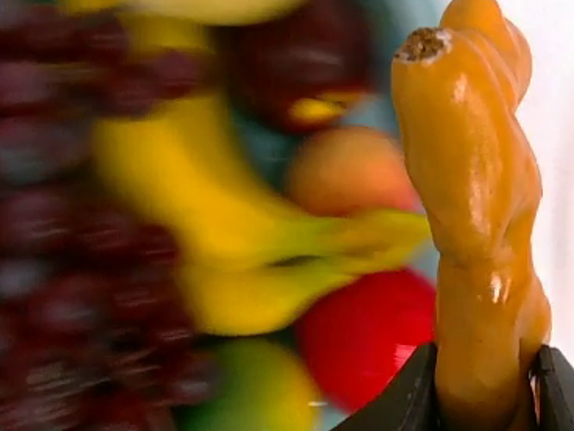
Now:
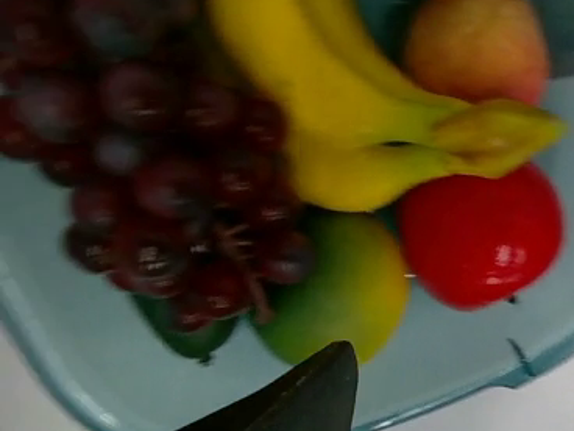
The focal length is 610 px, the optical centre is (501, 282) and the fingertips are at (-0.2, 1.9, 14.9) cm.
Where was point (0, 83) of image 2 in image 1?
out of view
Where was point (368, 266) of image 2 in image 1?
[273, 381]
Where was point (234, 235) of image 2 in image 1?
[133, 362]
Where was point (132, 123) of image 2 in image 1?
[29, 246]
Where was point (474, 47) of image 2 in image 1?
[350, 174]
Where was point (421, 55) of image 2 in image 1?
[304, 187]
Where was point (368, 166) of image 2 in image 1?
[264, 284]
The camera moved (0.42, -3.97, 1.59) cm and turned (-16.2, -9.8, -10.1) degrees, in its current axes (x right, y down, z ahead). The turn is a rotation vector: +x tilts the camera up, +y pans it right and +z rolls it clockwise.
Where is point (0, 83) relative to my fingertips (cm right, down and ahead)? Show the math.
Match in image 1: out of view, so can't triangulate
Depth ≈ 16.9 cm
Right of the camera ≈ -14.1 cm
Down from the camera ≈ -5.6 cm
Offset = (right, down, depth) − fingertips = (-14.1, -5.6, 16.9) − (-0.2, 1.9, 14.9) = (-13.9, -7.5, 2.0) cm
Is that point where the fingertips would close? no
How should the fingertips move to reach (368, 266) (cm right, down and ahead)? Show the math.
Match in image 1: (273, 381)
Lens distortion: small
Corrected for the turn = (273, 381) rotated by (16.2, 9.8, 10.1) degrees = (387, 176)
Disparity in y = 176 − 266 = -90 px
Pixels from centre = 176 − 282 = -106 px
Depth = (focal length × move down − pixels from centre × move ahead) / disparity = (610 × (-3.97) − (-106) × 1.59) / (-90) = (-2421.7 − (-168.54)) / (-90) = -2253.16 / (-90) = 25.0 cm
Right of the camera = (x − centre x) × depth / focal length = (368 − 501) × 25.0 / 610 = -5.5 cm
Down from the camera = (y − centre y) × depth / focal length = (266 − 282) × 25.0 / 610 = -0.7 cm
Offset = (right, down, depth) − fingertips = (-5.5, -0.7, 25.0) − (-0.2, 1.9, 14.9) = (-5.3, -2.6, 10.1) cm
Is that point where the fingertips would close? no
